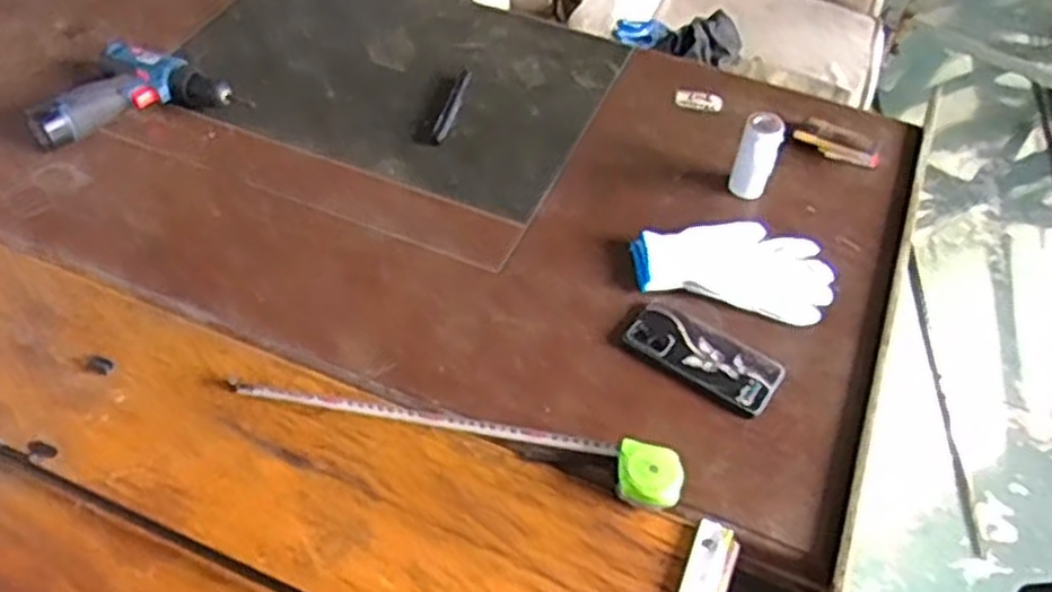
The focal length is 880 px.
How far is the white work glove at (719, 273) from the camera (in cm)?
98.8
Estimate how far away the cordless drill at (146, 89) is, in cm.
109.6
